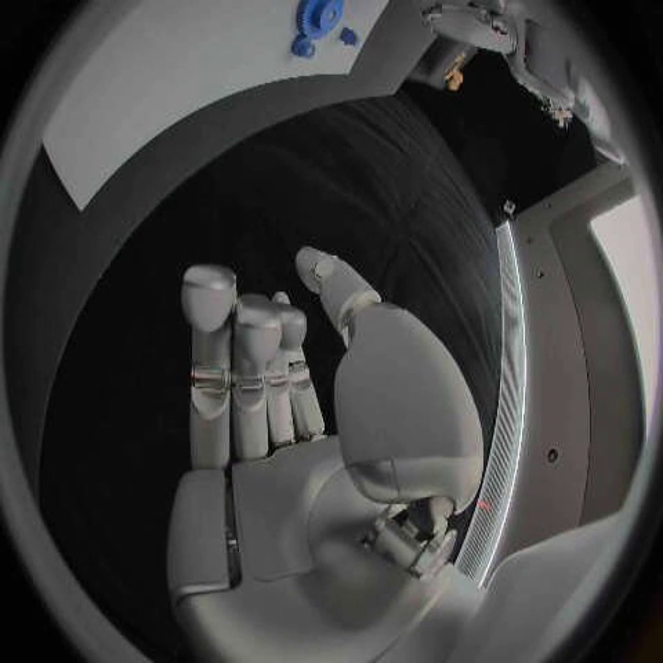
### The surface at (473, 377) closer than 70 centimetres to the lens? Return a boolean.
False

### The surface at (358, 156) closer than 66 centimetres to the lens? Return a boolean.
False

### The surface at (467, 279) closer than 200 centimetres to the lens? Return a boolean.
True

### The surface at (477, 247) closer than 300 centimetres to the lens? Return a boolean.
True

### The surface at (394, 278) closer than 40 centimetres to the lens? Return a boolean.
False

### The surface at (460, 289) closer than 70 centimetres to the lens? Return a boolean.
False

